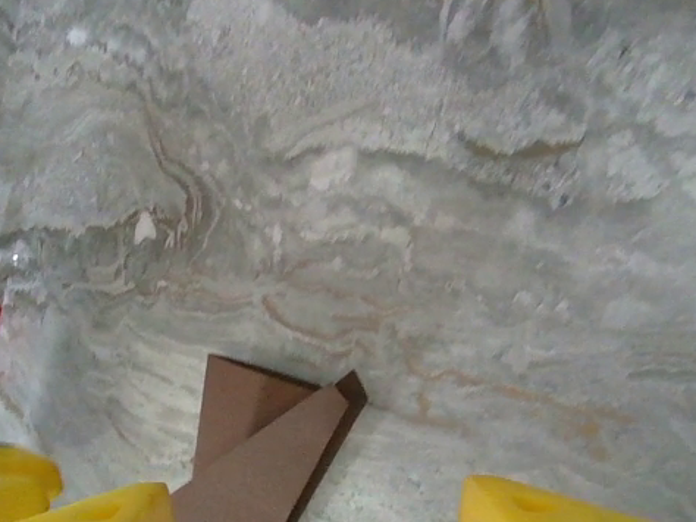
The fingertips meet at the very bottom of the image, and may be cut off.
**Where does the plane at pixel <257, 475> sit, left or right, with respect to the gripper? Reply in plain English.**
Going by the photo, left.

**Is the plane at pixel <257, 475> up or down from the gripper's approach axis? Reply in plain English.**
Shift down.

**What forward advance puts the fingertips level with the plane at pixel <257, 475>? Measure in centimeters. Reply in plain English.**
Roughly 10.5 centimetres ahead of the tips.

